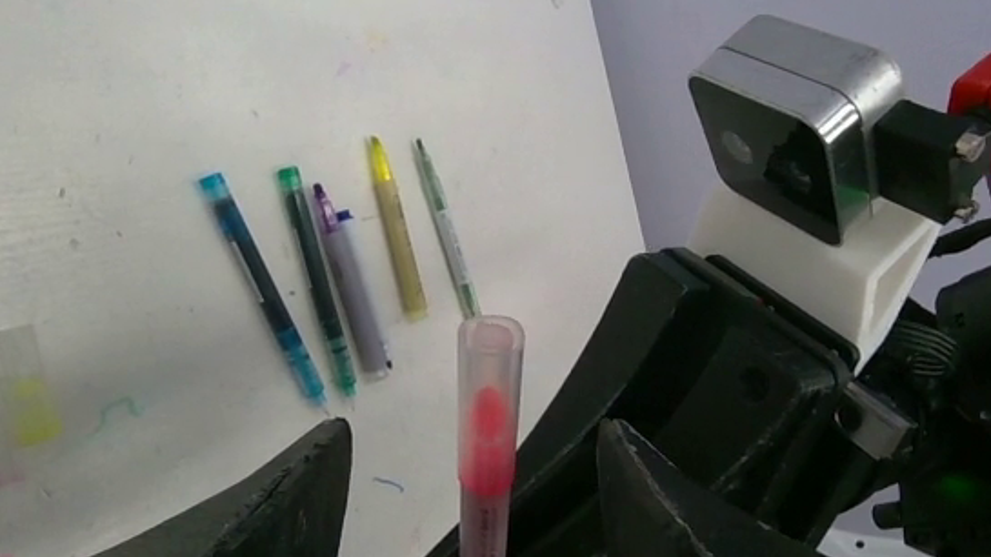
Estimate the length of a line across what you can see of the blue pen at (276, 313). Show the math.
Actual size ~ 11.7 cm
Edges: (208, 175), (322, 405)
Size in pixels = sqrt((322 - 208)**2 + (405 - 175)**2) = 257 px
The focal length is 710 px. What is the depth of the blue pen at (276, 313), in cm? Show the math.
Distance from the camera = focal length * actual size / size in pixels = 710 * 11.7 / 257 = 32.3 cm
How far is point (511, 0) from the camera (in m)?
0.560
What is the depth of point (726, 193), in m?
0.187
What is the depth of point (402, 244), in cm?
40.0
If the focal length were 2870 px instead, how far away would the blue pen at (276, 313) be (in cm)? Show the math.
Distance from the camera = focal length * actual size / size in pixels = 2870 * 11.7 / 257 = 130.7 cm
